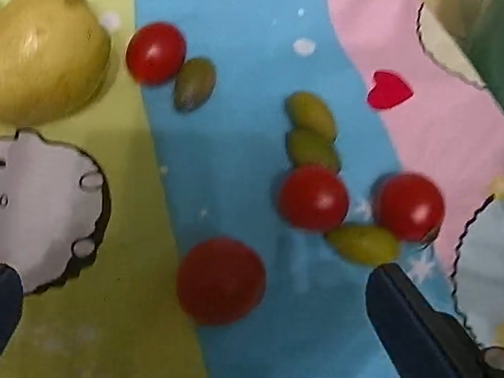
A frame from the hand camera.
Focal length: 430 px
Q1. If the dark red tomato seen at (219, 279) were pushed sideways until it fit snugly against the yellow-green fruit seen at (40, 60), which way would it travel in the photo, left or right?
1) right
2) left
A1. 2) left

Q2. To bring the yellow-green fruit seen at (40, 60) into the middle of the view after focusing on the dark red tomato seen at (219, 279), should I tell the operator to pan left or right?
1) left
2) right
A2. 1) left

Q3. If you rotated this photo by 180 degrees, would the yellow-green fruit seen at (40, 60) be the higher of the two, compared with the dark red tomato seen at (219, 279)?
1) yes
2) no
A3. 2) no

